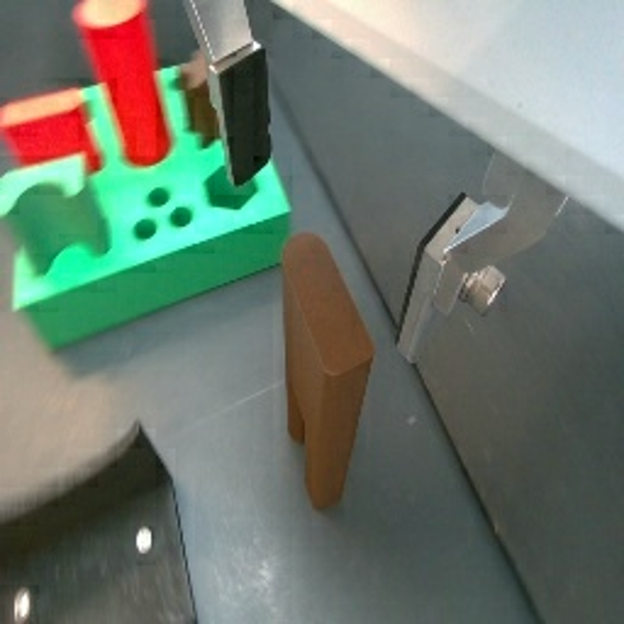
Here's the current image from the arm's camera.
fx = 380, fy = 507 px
Question: How far is it from the spot at (25,271) over to the spot at (179,132)?
[A] 3 in
[B] 7 in
Answer: B

Question: Estimate the camera's range to the spot at (264,493).
[A] 6 in
[B] 11 in
Answer: B

Question: Estimate the true distance between the spot at (69,542) and the spot at (179,537). Give it in inches. Roughly is fine.
Answer: 3 in

